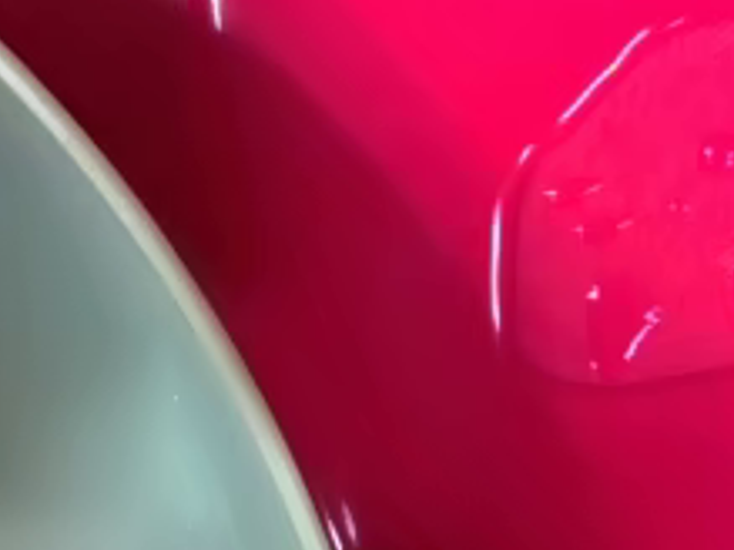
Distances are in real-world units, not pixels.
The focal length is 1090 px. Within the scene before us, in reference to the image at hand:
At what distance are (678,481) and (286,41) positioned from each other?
0.163 feet

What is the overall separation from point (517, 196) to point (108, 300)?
0.118ft

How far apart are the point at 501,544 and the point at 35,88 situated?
56 millimetres

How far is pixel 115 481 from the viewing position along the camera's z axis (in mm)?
98

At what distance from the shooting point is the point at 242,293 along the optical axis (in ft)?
0.32

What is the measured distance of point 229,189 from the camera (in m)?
0.10

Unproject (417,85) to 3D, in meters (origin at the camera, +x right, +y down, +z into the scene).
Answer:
(0.004, -0.015, 0.092)

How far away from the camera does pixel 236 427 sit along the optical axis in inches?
3.66

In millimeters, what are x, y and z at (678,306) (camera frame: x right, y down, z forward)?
(26, 3, 89)

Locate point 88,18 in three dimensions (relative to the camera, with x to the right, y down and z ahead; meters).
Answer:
(-0.024, -0.022, 0.099)

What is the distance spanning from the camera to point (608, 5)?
8.8 cm

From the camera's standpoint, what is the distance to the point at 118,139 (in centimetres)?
9.9

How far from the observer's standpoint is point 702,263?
0.09 metres

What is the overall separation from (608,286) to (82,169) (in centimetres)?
4.5

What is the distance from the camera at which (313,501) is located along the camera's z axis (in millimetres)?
97

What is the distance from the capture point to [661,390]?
0.09 meters

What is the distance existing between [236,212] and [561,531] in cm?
4.0
